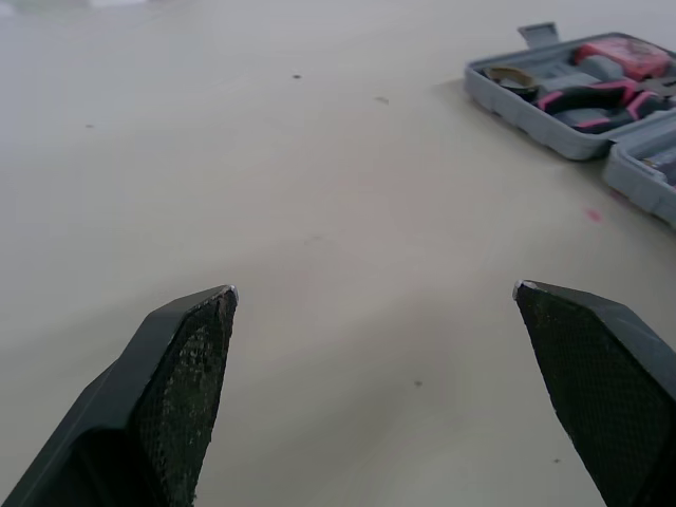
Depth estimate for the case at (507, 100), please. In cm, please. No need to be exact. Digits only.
28
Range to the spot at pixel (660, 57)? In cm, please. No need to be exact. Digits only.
34
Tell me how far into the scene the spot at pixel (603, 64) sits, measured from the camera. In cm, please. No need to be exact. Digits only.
33
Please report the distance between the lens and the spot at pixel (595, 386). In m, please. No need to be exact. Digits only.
0.07
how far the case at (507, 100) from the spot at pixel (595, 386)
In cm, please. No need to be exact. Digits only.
25
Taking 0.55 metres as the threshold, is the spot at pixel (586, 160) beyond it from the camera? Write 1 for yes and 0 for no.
0
